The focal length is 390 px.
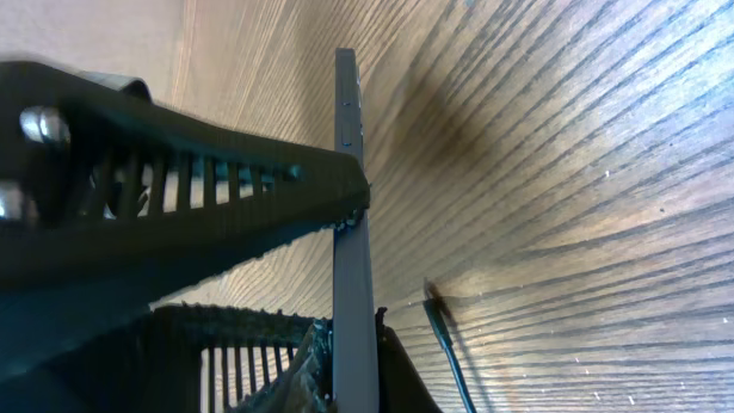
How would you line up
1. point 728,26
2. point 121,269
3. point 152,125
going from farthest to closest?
point 728,26 → point 152,125 → point 121,269

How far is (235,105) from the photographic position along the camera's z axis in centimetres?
36.6

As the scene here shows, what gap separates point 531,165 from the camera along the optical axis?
0.158 m

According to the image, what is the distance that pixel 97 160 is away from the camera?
8.8cm

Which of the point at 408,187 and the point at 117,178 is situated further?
the point at 408,187

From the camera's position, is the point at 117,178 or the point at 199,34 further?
the point at 199,34

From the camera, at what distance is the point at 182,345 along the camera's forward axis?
0.472 feet

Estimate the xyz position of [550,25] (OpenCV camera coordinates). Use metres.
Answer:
(0.067, -0.066, 0.140)

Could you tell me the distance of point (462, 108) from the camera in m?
0.177

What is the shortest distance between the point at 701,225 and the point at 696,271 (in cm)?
1.6

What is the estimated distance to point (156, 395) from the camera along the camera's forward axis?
131 mm

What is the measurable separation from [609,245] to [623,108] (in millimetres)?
50

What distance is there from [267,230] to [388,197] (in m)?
0.159

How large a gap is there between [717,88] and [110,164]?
0.538ft

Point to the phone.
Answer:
(351, 277)

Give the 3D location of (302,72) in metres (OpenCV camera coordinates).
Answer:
(-0.045, -0.094, 0.269)

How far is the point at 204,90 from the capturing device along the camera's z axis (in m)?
0.419

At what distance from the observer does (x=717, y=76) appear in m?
0.110
